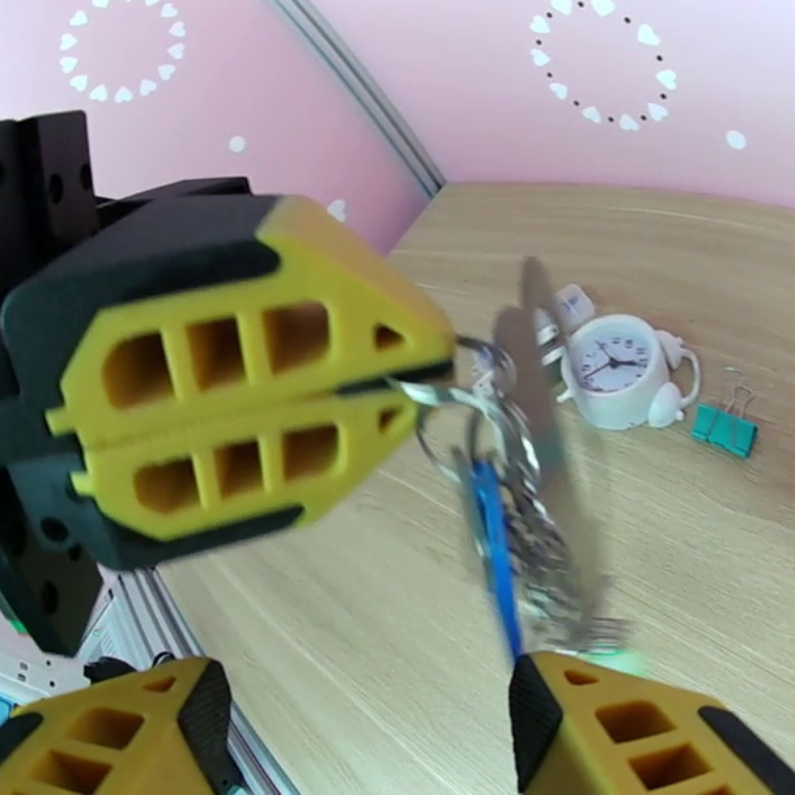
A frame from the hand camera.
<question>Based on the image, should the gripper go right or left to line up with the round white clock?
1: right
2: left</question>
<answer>1: right</answer>
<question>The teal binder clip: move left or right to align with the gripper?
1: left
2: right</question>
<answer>1: left</answer>
